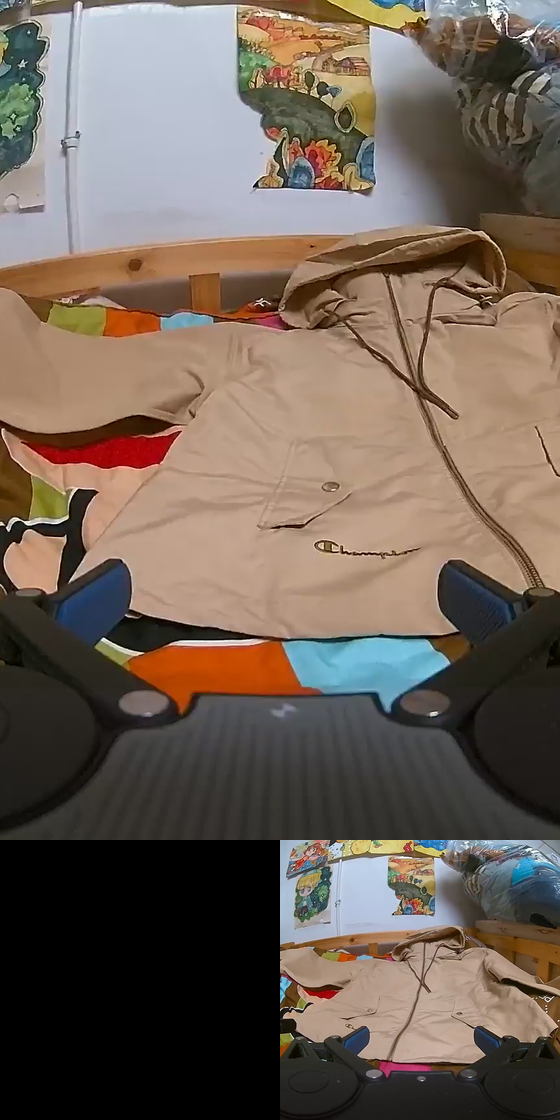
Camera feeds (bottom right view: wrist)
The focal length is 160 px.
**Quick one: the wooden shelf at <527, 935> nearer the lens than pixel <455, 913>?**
yes

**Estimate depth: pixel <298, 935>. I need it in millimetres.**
732 millimetres

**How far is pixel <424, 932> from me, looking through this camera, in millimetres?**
733 millimetres

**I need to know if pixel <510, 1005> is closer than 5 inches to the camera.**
no

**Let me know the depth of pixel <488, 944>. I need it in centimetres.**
70.7 centimetres

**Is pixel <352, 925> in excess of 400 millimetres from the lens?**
yes

